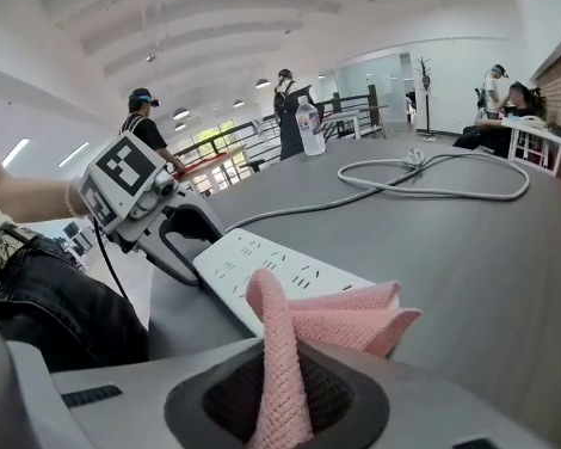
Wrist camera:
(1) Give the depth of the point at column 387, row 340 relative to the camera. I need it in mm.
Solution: 94mm.
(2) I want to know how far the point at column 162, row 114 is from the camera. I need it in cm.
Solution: 422.6cm or so.
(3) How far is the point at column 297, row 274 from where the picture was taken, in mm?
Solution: Approximately 152mm.
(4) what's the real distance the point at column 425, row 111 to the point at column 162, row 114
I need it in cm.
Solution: I'd say 677.3cm.
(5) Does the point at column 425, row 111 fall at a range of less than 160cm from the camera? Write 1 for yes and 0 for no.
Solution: 0
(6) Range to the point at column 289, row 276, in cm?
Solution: 15.3cm from the camera.
